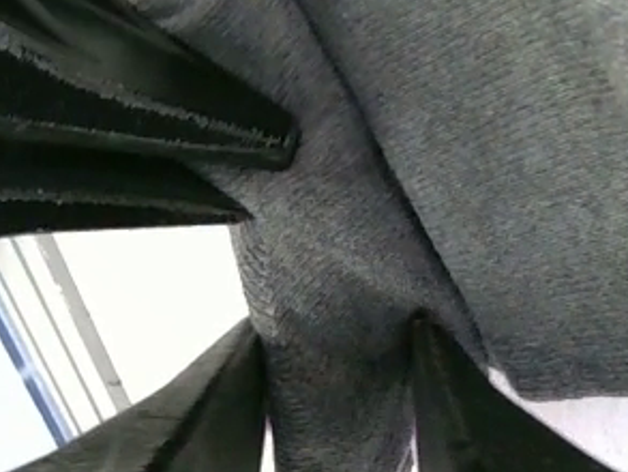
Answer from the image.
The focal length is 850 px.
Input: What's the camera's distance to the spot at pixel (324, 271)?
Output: approx. 13.2 cm
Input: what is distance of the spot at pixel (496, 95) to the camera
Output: approx. 11.4 cm
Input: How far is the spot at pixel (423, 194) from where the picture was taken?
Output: approx. 13.1 cm
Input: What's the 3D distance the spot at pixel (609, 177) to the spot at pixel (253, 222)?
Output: approx. 5.4 cm
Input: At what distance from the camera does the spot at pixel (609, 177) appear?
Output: approx. 10.7 cm
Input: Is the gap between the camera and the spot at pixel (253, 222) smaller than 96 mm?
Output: no
